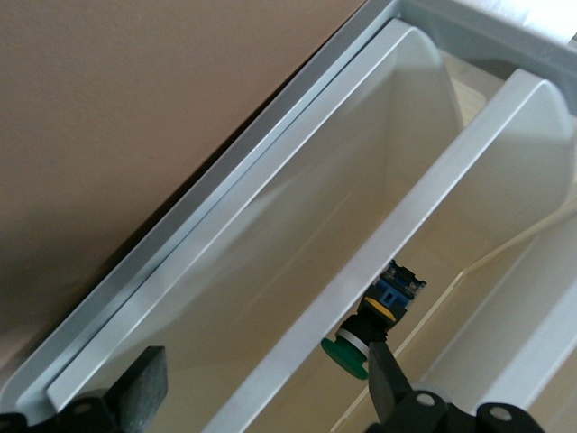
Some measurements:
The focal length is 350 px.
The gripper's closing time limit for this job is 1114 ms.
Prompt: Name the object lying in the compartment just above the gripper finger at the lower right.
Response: It is a push-button switch with a green cap and a black body.

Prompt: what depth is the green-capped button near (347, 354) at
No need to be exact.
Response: 23 centimetres, roughly.

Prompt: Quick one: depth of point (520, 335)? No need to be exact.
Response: Estimated at 14 centimetres.

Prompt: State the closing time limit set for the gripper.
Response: 1114 ms

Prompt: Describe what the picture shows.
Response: A black two-fingered gripper is above a pale bin with dividers, where a green-capped push button with a black and blue body lies in one compartment beside a brown surface.

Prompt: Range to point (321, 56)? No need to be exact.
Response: Looks like 17 centimetres.

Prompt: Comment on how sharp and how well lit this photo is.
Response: The photo is somewhat soft and grainy, with dim, uneven light that is brightest at the upper right.

